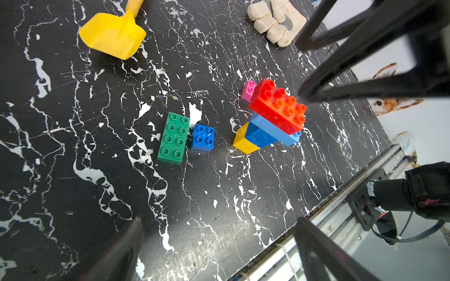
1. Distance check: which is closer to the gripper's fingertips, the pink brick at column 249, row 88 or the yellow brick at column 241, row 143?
yellow brick
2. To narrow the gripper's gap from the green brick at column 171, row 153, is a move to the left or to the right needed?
left
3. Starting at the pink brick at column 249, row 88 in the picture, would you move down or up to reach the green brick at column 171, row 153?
down
